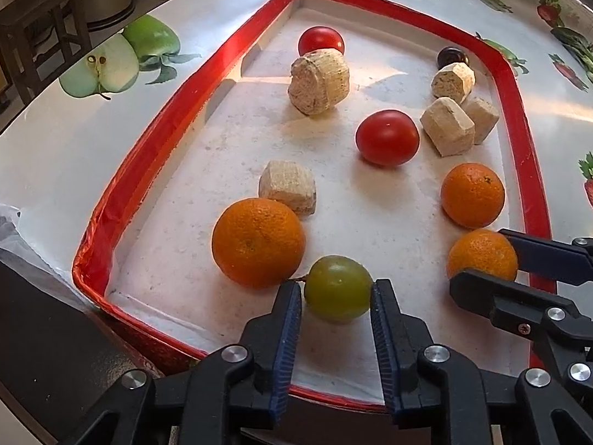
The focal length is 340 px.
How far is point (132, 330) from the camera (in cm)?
9.1
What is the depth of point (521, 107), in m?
0.224
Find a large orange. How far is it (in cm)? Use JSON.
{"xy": [258, 241], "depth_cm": 11.6}
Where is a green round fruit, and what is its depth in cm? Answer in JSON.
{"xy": [338, 288], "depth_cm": 12.1}
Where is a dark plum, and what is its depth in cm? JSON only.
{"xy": [451, 55], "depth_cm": 25.2}
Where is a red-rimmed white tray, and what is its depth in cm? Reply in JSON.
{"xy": [160, 128], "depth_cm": 13.8}
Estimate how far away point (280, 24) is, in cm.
24.7
